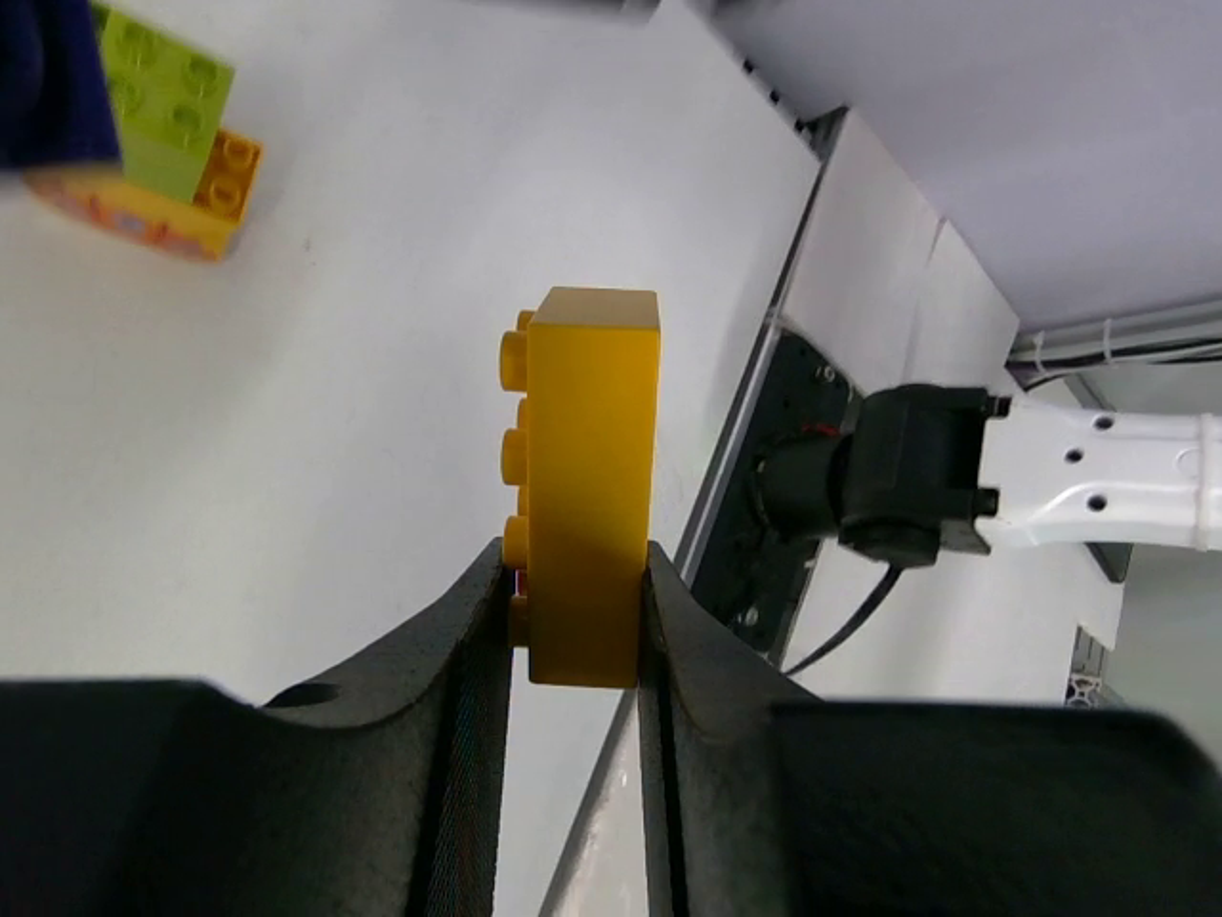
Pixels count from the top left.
How broad is the yellow brick at (x=592, y=348)?
Answer:
About 19mm.
Please identify which of the yellow brick at (x=592, y=348) and the lime green brick at (x=167, y=86) is nearest the camera.
Answer:
The yellow brick.
What would the yellow brick at (x=592, y=348) measure tip to tip?
Answer:
About 66mm.
